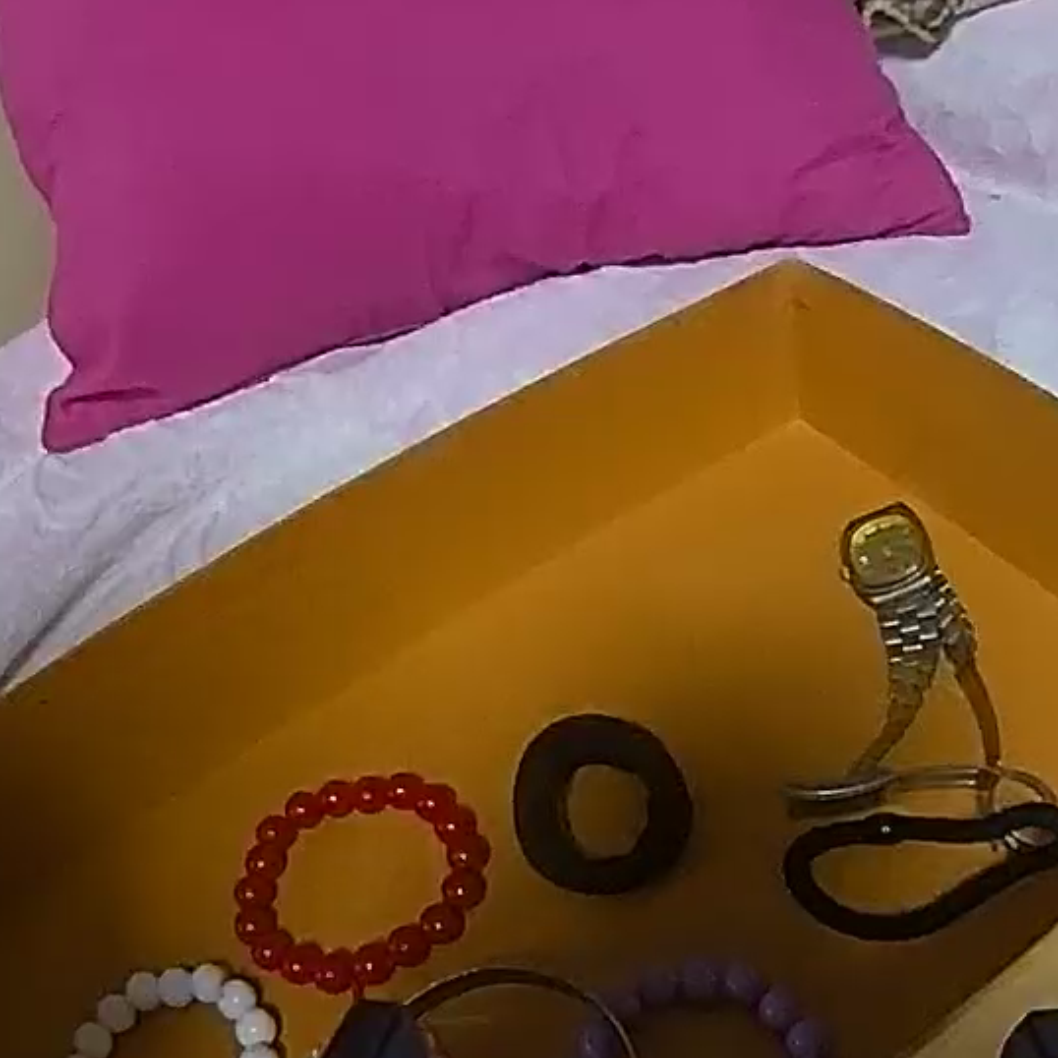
<question>In image coordinates, is the gold watch located right or left of the black scrunchie?
A. right
B. left</question>
<answer>A.</answer>
<question>Compared to the black scrunchie, which way vertically is the gold watch in the image, down or up?
A. down
B. up</question>
<answer>B.</answer>
<question>In the robot's view, is the black scrunchie narrower than 0.056 m?
A. Yes
B. No</question>
<answer>A.</answer>
